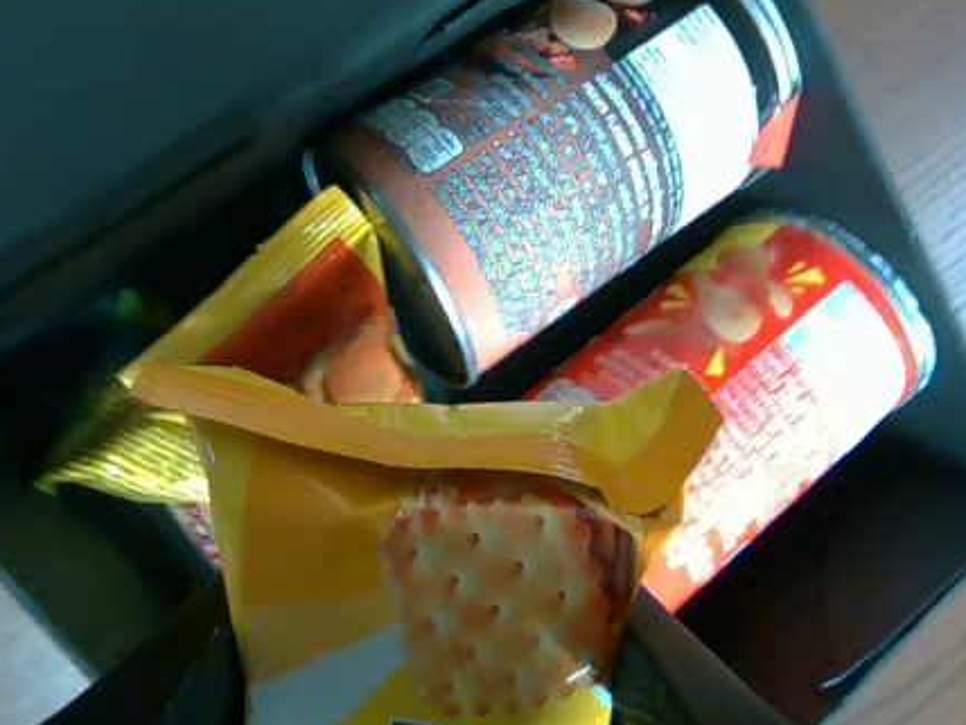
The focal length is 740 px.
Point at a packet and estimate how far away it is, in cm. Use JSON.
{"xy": [441, 531], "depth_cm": 7.2}
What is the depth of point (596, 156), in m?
0.15
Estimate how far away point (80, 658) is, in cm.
12.6
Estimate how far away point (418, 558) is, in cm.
7.2
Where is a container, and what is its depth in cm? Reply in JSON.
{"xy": [551, 152], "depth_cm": 14.9}
